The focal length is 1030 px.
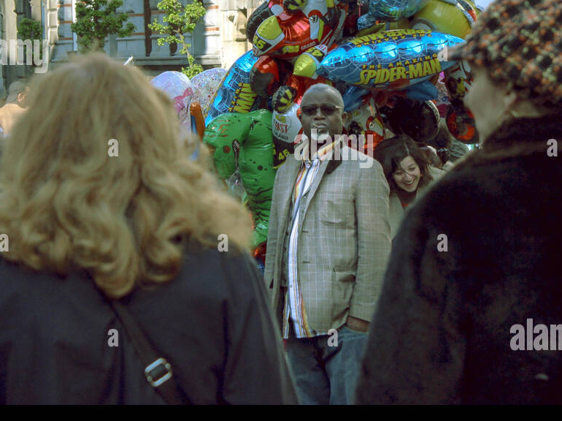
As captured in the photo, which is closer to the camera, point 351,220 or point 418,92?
point 351,220

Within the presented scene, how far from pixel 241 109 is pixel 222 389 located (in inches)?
161

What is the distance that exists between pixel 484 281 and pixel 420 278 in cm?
13

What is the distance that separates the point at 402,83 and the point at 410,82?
0.06m

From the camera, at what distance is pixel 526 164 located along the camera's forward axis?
2.12m

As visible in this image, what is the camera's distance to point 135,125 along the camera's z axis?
214 cm

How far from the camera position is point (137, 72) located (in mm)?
2270

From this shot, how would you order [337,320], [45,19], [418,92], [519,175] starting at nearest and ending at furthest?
[519,175]
[337,320]
[418,92]
[45,19]

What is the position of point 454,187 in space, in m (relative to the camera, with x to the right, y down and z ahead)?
(0.36, -0.05, 2.10)

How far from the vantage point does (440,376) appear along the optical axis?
207 centimetres

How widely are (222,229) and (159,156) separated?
0.66ft

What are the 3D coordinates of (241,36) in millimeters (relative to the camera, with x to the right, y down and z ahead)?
(-883, -3849, 22681)

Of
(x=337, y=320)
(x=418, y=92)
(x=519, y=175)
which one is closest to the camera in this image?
(x=519, y=175)

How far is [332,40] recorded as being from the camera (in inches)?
235

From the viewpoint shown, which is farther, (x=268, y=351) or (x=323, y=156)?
(x=323, y=156)

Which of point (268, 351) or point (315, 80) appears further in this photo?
point (315, 80)

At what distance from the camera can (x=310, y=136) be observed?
491 centimetres

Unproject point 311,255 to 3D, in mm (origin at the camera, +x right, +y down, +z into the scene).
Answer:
(138, 204, 4667)

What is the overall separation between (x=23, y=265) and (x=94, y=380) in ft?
0.89

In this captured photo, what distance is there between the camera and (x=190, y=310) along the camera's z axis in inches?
82.6

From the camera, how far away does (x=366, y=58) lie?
5.42 m

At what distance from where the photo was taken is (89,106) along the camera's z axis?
2129 millimetres

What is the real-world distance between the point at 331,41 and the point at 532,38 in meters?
3.88
